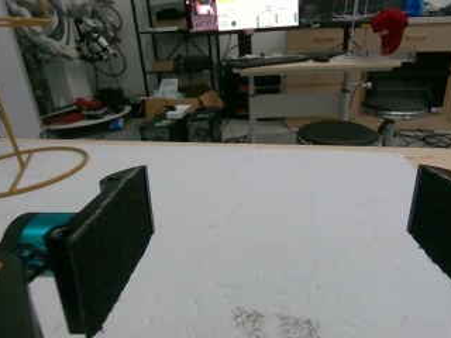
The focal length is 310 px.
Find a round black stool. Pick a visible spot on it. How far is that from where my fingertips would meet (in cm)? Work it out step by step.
Where the fingertips would meet: pixel (271, 186), depth ≈ 11.2 cm
Round black stool: pixel (326, 133), depth ≈ 120.5 cm
Forward = object depth - fingertip depth = 120.5 - 11.2 = 109.3 cm
Right of the fingertips ≈ 30.0 cm
Down from the fingertips ≈ -14.6 cm
Distance = √(forward² + right² + down²) = √(109.3² + 30.0² + (-14.6)²) = 114.3 cm
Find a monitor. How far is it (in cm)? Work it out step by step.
Location: (216, 16)
Opposite edges: (188, 16), (298, 16)
Size in the image = 298 - 188 = 110 px
Physical size ≈ 59.1 cm
Depth = focal length · physical size / size in the image = 310 · 59.1 / 110 = 166.6 cm
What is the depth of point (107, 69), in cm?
324.9
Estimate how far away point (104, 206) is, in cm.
7.1
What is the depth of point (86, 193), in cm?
34.0
